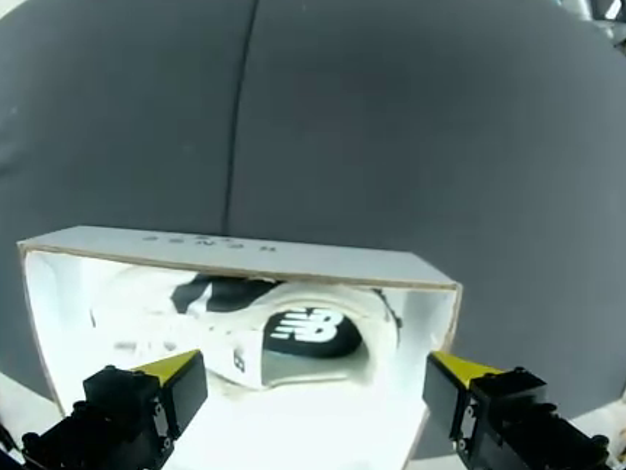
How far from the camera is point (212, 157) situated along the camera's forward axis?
27.5cm

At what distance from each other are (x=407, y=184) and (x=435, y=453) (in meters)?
0.374

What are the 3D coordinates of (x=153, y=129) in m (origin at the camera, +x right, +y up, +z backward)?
(-0.162, 0.108, -0.269)

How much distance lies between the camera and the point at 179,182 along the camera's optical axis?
27.8 cm

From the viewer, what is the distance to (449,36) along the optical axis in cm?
25.7

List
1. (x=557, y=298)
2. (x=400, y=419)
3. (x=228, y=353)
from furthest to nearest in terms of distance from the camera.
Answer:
(x=557, y=298) > (x=400, y=419) > (x=228, y=353)

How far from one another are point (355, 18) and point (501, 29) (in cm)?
18.3

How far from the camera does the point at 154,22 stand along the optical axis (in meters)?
0.249

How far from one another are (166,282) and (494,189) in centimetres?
33.1

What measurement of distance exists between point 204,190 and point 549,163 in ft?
1.268

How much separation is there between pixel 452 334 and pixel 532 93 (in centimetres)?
29.5

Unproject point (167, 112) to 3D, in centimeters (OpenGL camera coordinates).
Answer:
(-14.6, 12.4, -26.7)

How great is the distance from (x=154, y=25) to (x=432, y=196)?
0.355 metres

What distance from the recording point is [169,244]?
0.235 meters

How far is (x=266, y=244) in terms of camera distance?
0.883 feet

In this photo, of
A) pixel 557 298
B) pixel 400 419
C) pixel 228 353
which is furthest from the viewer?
pixel 557 298

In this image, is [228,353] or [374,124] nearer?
[228,353]

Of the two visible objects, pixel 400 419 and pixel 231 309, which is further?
pixel 400 419

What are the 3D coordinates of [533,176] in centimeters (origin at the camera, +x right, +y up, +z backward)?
(25.1, 6.9, -28.0)

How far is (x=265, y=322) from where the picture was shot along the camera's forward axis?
193mm

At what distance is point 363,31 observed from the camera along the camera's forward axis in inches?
10.12

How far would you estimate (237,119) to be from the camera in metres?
0.270

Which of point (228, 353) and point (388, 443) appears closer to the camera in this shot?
point (228, 353)
